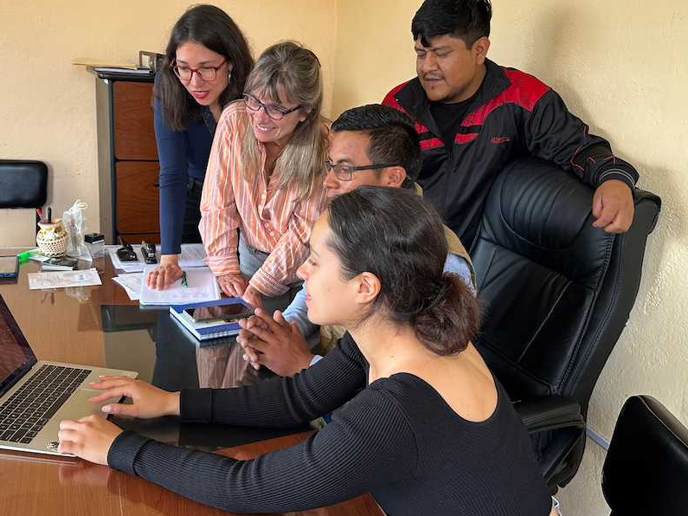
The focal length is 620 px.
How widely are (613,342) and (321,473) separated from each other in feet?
2.76

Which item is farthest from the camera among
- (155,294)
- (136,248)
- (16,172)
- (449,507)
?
(16,172)

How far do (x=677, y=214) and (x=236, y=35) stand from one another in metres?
1.29

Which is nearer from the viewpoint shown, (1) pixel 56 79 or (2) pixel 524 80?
(2) pixel 524 80

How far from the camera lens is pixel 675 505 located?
100cm

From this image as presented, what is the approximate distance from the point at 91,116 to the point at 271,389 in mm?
2490

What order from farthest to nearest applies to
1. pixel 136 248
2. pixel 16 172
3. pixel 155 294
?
pixel 16 172 > pixel 136 248 > pixel 155 294

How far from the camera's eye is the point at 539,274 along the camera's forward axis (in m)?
1.54

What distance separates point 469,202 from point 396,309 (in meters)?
1.02

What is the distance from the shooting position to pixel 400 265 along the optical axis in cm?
96

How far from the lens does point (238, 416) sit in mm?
1104

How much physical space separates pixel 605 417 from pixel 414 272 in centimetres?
107

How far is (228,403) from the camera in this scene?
1.11m

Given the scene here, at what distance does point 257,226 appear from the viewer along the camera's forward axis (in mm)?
1815

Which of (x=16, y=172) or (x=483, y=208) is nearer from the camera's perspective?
(x=483, y=208)

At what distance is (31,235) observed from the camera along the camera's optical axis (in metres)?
3.26

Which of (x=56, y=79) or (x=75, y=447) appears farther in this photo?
(x=56, y=79)

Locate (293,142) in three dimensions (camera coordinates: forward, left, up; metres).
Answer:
(1.71, 0.14, 0.32)

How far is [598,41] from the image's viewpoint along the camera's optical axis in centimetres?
176

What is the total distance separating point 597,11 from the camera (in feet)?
5.75

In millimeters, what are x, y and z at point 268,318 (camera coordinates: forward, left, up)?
(1415, 173, -137)

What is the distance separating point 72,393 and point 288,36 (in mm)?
2715

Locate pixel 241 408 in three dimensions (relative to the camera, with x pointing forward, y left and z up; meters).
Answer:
(1.11, 0.18, -0.27)
